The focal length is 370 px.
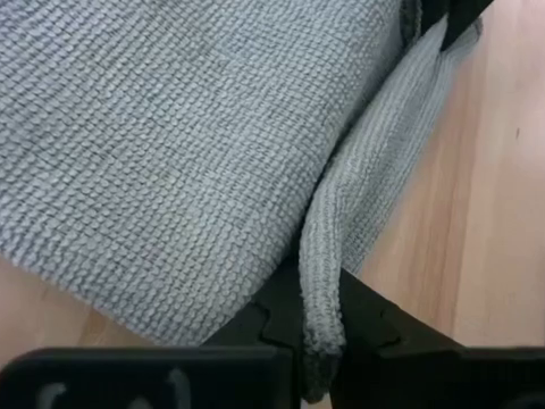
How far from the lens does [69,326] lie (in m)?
0.079

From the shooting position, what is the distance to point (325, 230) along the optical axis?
94 millimetres

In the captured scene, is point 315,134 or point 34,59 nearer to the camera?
point 34,59

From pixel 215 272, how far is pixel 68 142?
41 mm

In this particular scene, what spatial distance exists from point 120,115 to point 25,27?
0.024 meters

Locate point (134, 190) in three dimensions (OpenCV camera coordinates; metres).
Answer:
(-0.031, -0.003, 0.082)

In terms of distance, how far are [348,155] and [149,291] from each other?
0.063 meters

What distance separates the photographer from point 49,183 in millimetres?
73

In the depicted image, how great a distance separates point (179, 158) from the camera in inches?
3.38

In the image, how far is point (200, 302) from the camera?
0.273 ft

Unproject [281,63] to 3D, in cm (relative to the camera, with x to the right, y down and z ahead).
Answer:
(0.2, -3.6, 9.5)

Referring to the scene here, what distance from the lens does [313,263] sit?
3.52 inches

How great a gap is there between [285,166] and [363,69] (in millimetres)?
38

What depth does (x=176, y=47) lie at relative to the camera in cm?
8.6

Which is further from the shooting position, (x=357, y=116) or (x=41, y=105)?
(x=357, y=116)

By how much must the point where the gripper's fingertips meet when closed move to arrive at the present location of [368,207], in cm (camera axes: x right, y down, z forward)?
(1.8, -1.9, 0.1)

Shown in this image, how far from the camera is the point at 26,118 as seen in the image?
0.072 metres

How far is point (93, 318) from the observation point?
8.1 cm

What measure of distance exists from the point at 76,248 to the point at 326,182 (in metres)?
0.062

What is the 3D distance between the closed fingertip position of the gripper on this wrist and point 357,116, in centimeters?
4.9

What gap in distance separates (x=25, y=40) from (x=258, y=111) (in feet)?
0.165

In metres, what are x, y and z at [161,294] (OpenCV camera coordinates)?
(-0.024, 0.020, 0.081)

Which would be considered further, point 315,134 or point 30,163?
point 315,134
